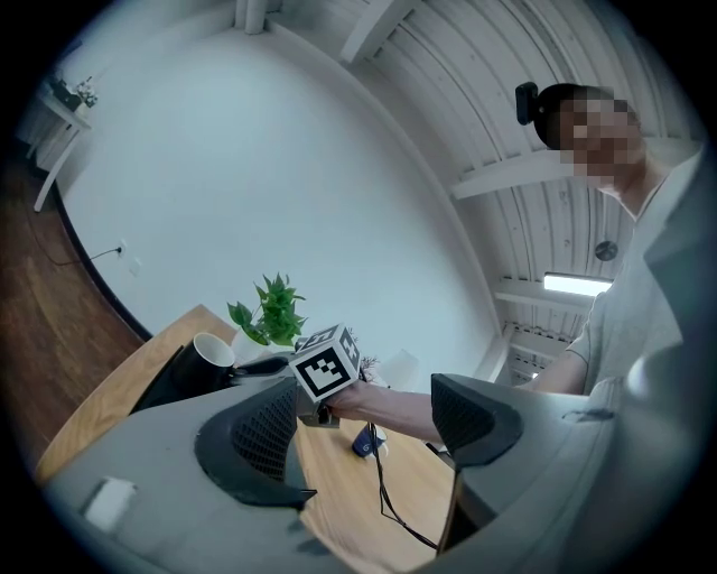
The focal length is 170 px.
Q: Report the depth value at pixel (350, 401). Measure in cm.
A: From the viewpoint of this photo, pixel (350, 401) is 20.8 cm away.
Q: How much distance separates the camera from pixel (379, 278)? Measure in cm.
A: The range from the camera to pixel (379, 278) is 132.0 cm.
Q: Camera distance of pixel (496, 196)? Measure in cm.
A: Pixel (496, 196) has a depth from the camera of 133.2 cm.
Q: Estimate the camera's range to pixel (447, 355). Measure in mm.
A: The range from the camera to pixel (447, 355) is 1816 mm.
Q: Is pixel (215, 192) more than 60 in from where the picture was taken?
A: nope
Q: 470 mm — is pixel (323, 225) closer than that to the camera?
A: nope
